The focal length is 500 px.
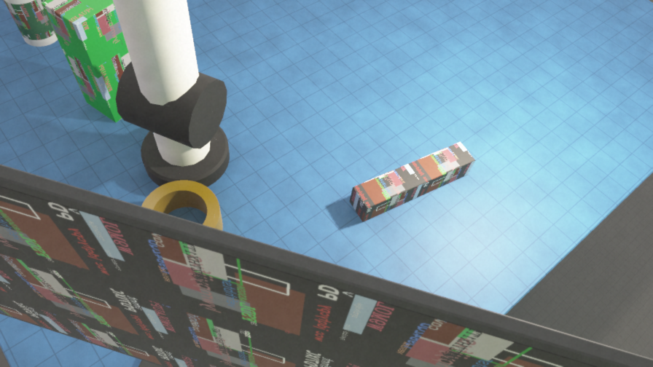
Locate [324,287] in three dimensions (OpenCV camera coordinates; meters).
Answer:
(-0.001, 0.051, 0.246)

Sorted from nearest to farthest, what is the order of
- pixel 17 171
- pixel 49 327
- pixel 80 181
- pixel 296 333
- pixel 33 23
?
pixel 17 171 → pixel 296 333 → pixel 49 327 → pixel 80 181 → pixel 33 23

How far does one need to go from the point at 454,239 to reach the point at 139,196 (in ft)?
1.616

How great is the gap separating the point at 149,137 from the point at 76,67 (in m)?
0.154

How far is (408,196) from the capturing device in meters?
0.790

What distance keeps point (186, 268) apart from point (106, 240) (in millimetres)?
47

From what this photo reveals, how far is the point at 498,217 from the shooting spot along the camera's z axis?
808mm

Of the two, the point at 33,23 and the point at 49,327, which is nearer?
the point at 49,327

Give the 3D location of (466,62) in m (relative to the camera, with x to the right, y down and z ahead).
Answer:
(0.282, -0.244, 1.006)

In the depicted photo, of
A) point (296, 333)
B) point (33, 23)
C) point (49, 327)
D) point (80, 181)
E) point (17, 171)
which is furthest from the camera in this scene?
point (33, 23)

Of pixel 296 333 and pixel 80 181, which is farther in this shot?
pixel 80 181

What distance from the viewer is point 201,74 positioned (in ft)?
2.225

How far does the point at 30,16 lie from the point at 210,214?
515 millimetres

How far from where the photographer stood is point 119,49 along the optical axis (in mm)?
765

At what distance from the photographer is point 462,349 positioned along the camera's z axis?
0.856ft

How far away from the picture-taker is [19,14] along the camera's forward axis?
0.868 metres

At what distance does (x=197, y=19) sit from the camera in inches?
39.67

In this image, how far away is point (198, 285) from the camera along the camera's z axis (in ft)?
0.969

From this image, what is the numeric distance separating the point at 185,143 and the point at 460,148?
43.7cm

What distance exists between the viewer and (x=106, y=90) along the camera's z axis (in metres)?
0.788

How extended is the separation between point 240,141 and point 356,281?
2.109ft

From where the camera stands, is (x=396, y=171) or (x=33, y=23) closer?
(x=396, y=171)

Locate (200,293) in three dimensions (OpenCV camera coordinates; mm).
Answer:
(-77, 68, 308)
